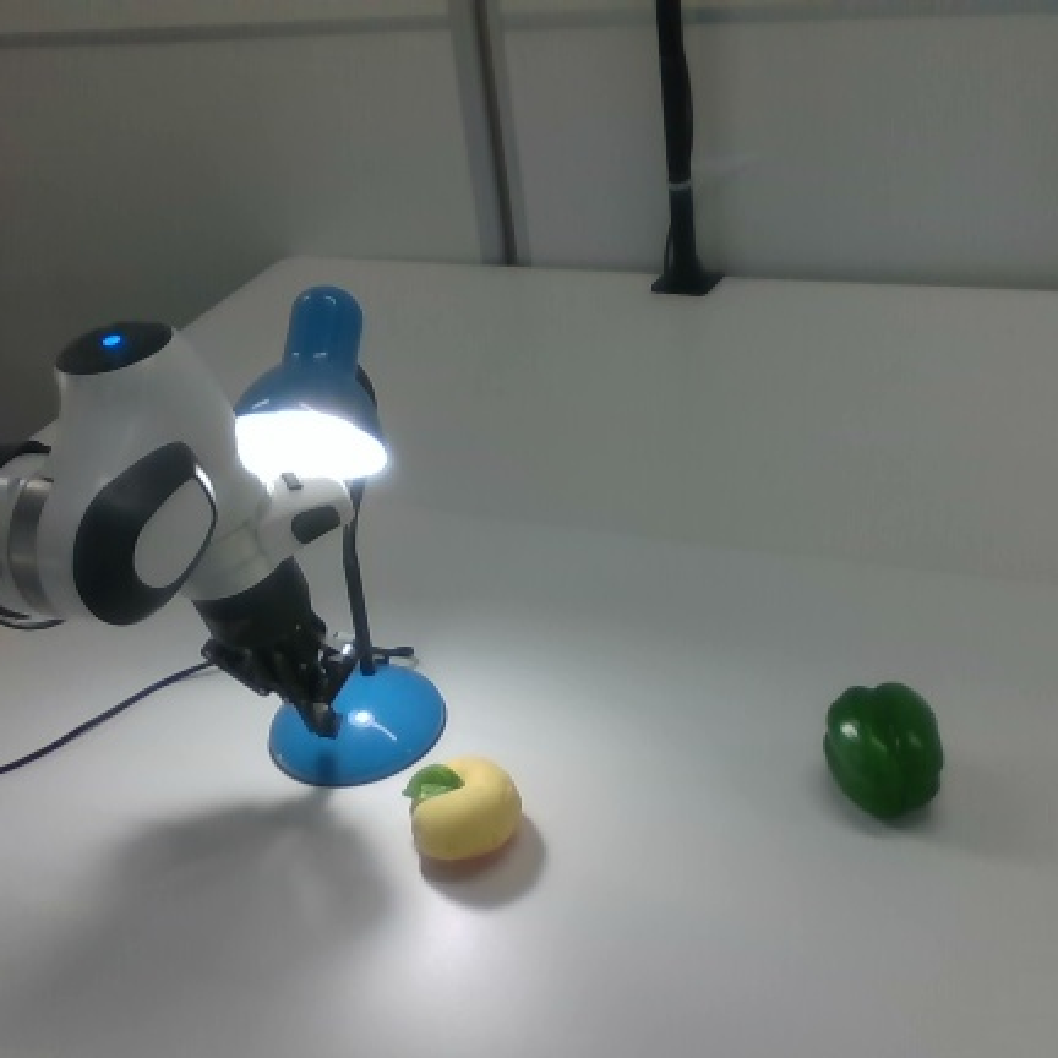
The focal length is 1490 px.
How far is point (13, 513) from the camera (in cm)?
83.2
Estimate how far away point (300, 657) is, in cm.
103.1
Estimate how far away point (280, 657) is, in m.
1.024
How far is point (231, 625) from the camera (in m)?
0.983
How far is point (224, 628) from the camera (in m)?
0.986
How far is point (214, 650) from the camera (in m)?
1.066
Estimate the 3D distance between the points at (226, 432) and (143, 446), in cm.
6.8
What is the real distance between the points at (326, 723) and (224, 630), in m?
0.140
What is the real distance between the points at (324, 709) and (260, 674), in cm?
5.8
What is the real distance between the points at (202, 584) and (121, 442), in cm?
13.6
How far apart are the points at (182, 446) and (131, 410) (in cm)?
4.0
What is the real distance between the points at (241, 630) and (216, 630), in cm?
2.0
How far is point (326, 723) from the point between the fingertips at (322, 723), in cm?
1.8
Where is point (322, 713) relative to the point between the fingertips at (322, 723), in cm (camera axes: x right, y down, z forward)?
0.3, -0.9, -2.5
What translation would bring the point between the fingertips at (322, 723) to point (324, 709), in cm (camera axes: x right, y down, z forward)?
0.5, -1.3, -2.6
